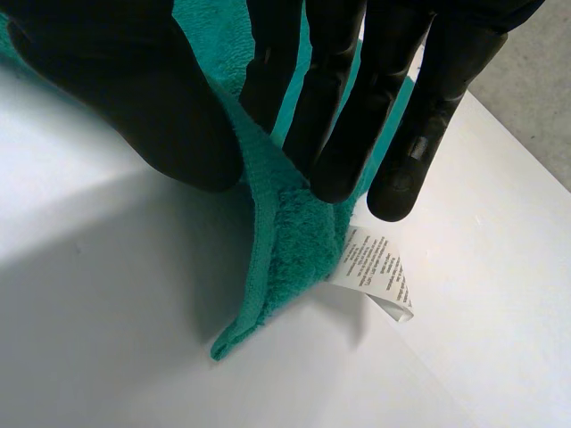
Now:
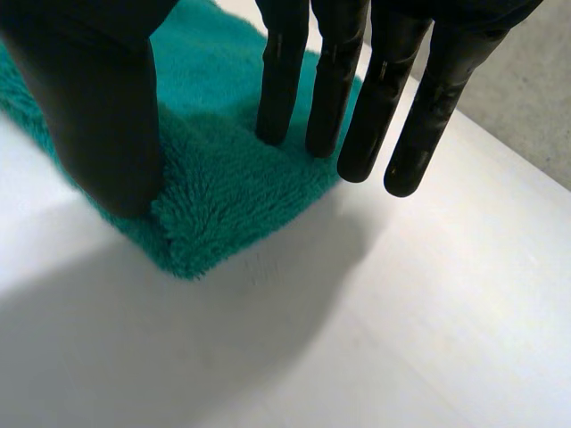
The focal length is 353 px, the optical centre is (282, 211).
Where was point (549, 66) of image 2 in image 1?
[549, 46]
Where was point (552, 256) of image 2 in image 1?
[500, 221]
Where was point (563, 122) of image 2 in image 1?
[552, 103]
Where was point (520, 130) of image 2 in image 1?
[513, 107]
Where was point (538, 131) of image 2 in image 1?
[529, 109]
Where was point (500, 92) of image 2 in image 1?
[501, 67]
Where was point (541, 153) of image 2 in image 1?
[527, 131]
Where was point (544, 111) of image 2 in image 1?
[537, 91]
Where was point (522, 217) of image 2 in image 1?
[485, 186]
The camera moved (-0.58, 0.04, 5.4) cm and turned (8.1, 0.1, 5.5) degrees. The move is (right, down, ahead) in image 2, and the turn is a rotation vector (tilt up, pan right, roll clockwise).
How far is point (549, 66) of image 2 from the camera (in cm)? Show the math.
Same point in image 1: (549, 46)
Lens distortion: small
With the camera's turn undone = (549, 46) rotated by (-8.1, -0.1, -5.5) degrees = (519, 81)
Disparity in x = 519 − 549 = -30 px
Pixels from centre = 519 − 282 = 237 px
Depth = (focal length × move right − pixels from centre × move ahead) / disparity = (353 × (-0.58) − 237 × 5.4) / (-30) = (-204.74 − 1279.8) / (-30) = -1484.54 / (-30) = 49.5 cm
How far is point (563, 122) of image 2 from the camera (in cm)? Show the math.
Same point in image 1: (552, 103)
Lens distortion: small
With the camera's turn undone = (552, 103) rotated by (-8.1, -0.1, -5.5) degrees = (532, 132)
Disparity in x = 532 − 563 = -31 px
Pixels from centre = 532 − 282 = 250 px
Depth = (focal length × move right − pixels from centre × move ahead) / disparity = (353 × (-0.58) − 250 × 5.4) / (-31) = (-204.74 − 1350) / (-31) = -1554.74 / (-31) = 50.2 cm
